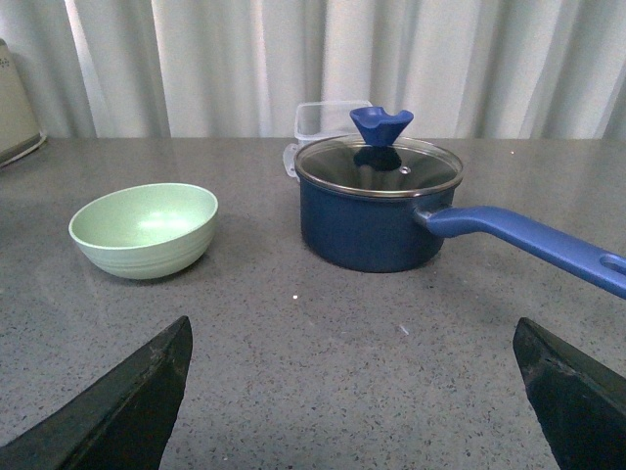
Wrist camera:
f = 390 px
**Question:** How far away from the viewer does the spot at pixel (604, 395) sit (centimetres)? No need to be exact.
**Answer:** Looks like 7 cm.

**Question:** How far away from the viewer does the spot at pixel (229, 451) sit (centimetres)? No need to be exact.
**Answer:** Looks like 23 cm.

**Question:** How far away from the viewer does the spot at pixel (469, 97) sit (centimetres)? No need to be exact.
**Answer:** Looks like 76 cm.

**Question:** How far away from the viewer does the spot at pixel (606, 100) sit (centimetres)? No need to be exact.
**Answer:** Looks like 75 cm.

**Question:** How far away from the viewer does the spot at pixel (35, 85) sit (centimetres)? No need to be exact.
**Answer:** Looks like 74 cm.

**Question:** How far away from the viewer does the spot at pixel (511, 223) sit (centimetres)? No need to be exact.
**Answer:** Looks like 28 cm.

